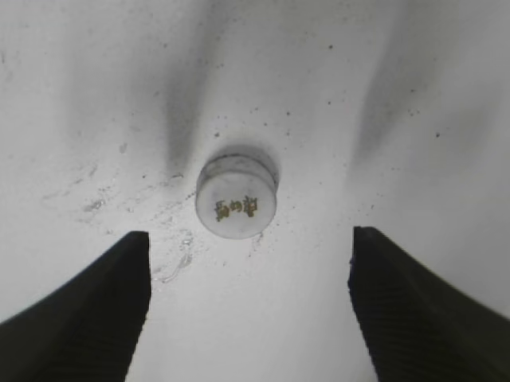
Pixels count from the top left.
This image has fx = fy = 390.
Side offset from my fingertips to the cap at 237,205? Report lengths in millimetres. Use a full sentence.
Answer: For the fingers to line up with the cap at 237,205, the hand should shift 5mm to the left.
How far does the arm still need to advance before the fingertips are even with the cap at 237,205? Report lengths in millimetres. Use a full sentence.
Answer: The approach-axis offset between the TCP and the cap at 237,205 is 18mm.
